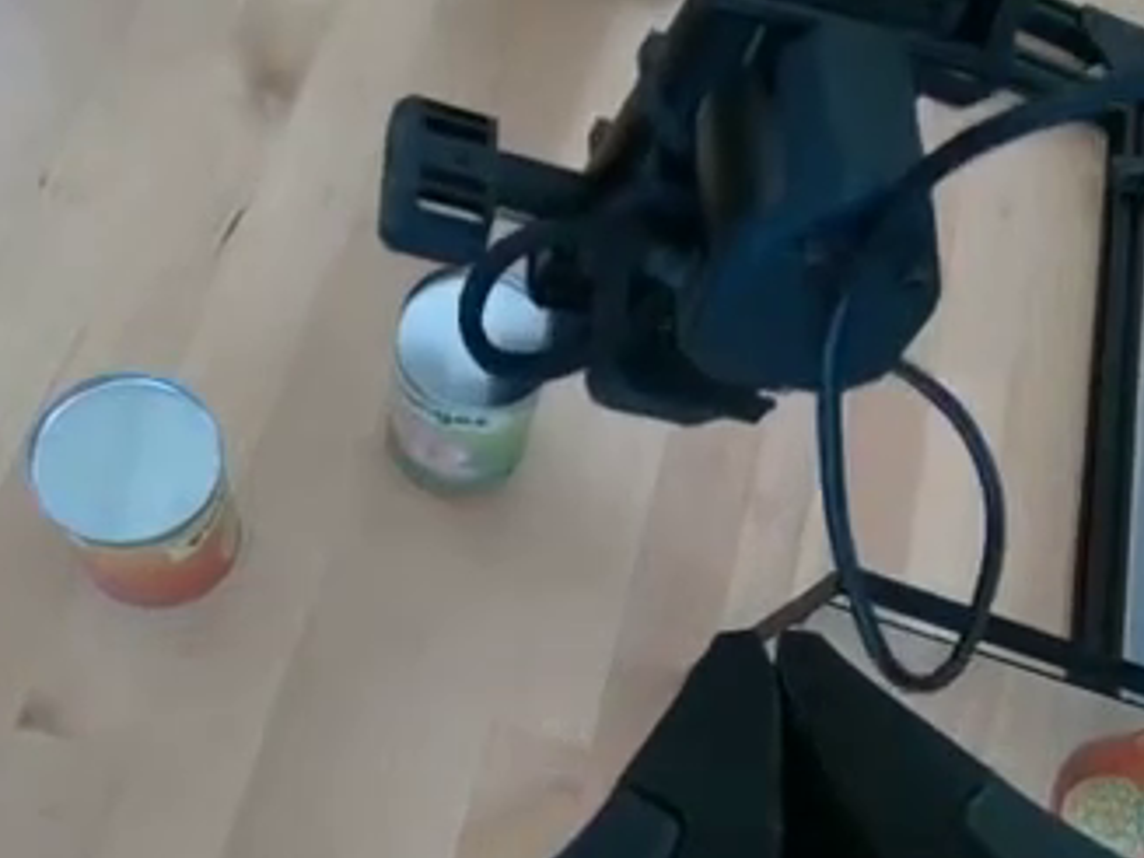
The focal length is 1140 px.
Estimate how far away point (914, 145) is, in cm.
26.8
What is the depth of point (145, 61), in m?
0.580
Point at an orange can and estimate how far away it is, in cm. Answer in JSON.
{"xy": [131, 450], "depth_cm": 42.1}
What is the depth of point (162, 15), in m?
0.593
